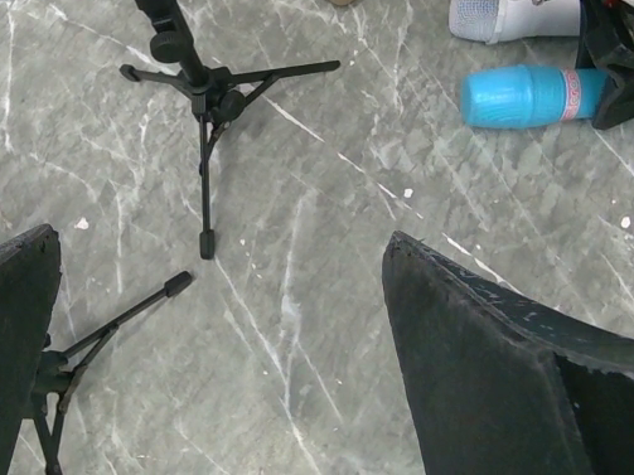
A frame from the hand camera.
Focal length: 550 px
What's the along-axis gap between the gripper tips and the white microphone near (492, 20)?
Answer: 0.263 metres
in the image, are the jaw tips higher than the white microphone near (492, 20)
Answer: no
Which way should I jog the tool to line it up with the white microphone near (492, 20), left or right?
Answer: right
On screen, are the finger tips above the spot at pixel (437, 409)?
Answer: yes
